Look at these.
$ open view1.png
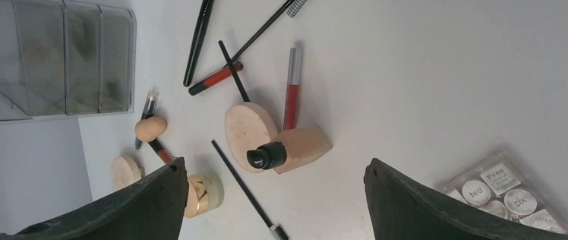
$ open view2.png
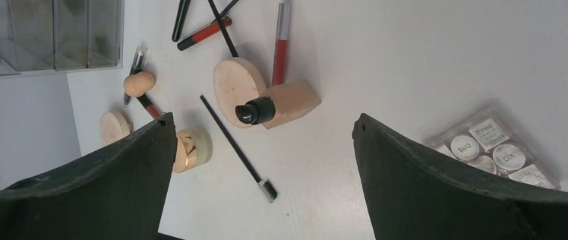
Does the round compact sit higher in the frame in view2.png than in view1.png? Yes
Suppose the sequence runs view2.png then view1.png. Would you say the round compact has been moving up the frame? No
